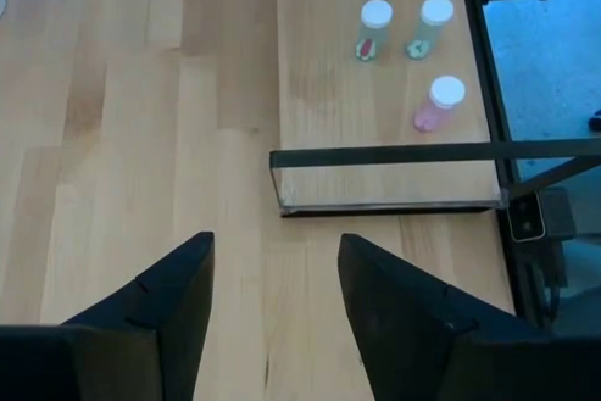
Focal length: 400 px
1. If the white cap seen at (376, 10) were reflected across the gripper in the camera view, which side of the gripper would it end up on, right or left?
Left
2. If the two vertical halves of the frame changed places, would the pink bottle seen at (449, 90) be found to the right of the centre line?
No
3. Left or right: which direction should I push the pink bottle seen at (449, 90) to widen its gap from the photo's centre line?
Right
